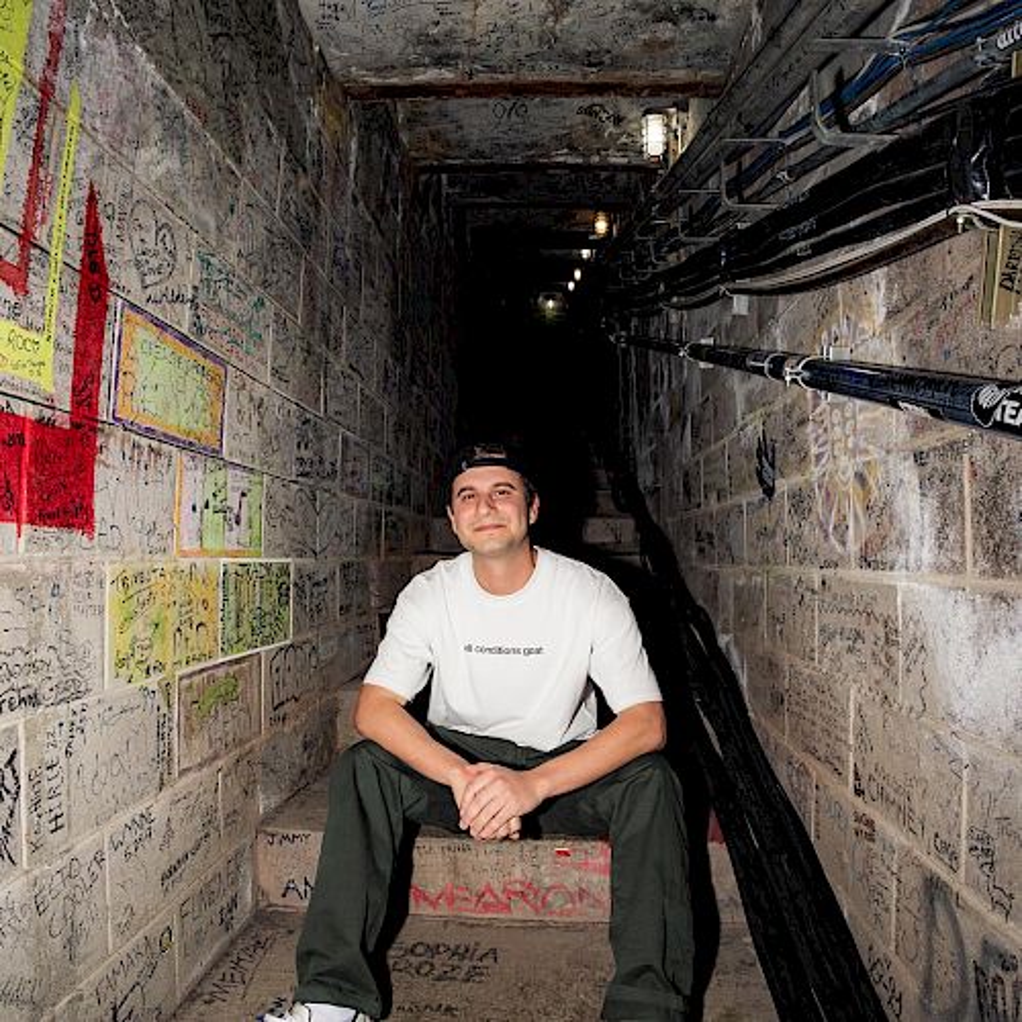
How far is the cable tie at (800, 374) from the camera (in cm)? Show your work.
Edge pixels: (801, 355), (801, 388)
Physical span: about 7.7 cm
Span in the image = 388 - 355 = 33 px
Focal length: about 790 px
Distance = focal length * physical span / span in the image = 790 * 7.7 / 33 = 184.3 cm
